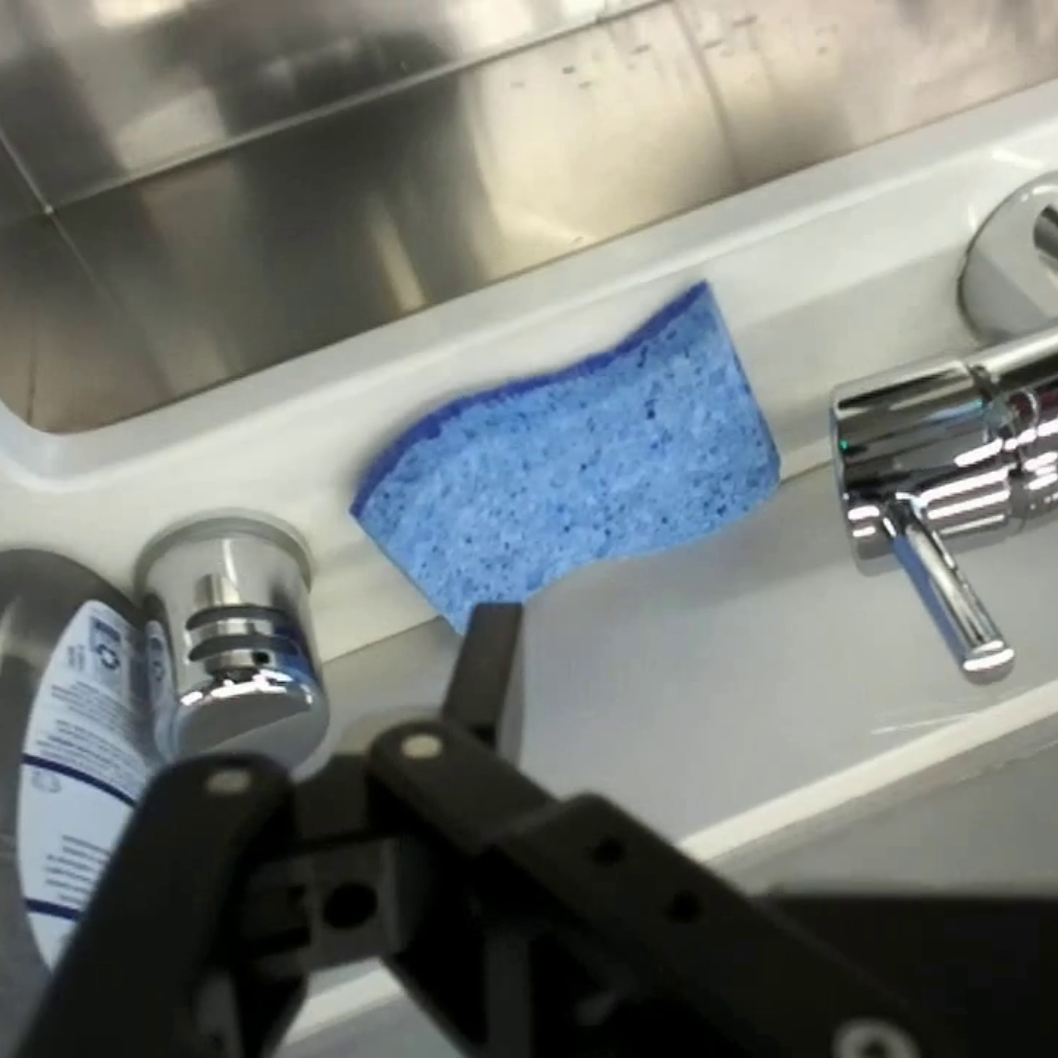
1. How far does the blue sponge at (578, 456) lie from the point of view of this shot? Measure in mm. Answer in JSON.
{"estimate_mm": 290}
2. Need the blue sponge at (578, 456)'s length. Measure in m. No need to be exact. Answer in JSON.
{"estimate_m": 0.11}
